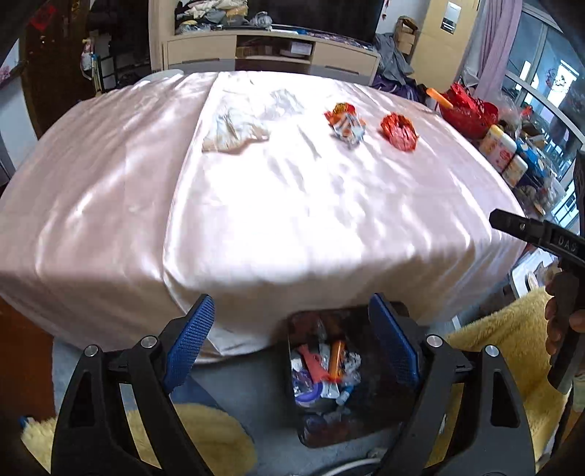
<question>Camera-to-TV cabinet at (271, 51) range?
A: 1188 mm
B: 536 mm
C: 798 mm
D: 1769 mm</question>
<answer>A</answer>
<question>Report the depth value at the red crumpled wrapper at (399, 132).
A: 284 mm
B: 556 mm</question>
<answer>A</answer>
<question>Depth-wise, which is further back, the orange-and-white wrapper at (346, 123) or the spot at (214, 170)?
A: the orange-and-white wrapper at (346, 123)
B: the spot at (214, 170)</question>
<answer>A</answer>
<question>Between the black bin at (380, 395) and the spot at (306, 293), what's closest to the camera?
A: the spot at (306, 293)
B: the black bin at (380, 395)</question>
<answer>A</answer>
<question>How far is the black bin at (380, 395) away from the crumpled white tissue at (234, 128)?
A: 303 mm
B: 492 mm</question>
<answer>B</answer>
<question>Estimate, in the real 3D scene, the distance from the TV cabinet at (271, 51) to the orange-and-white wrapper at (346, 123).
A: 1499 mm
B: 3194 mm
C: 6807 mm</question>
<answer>A</answer>
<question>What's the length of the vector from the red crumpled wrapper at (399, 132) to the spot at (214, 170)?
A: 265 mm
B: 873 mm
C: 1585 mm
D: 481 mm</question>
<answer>A</answer>
